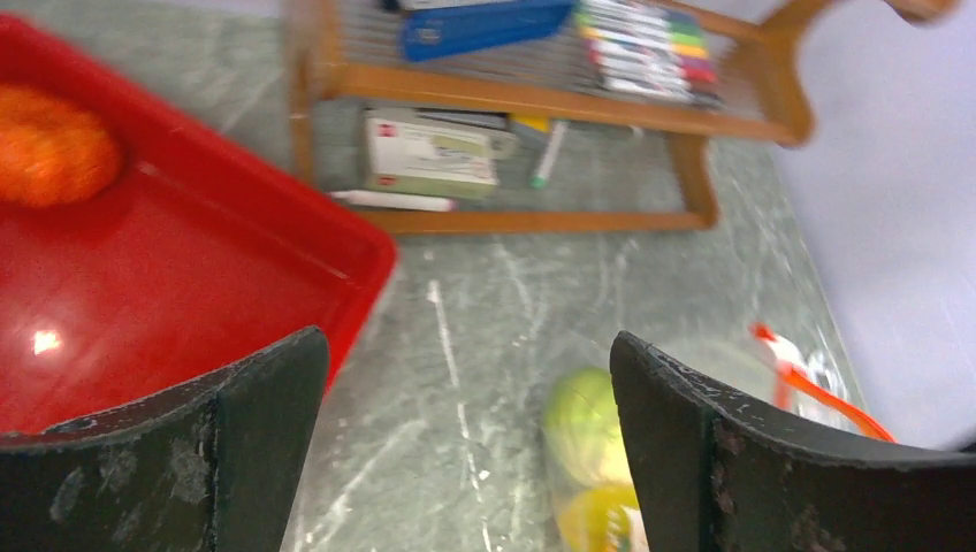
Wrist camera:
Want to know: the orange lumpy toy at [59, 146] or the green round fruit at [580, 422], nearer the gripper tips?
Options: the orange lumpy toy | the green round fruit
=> the green round fruit
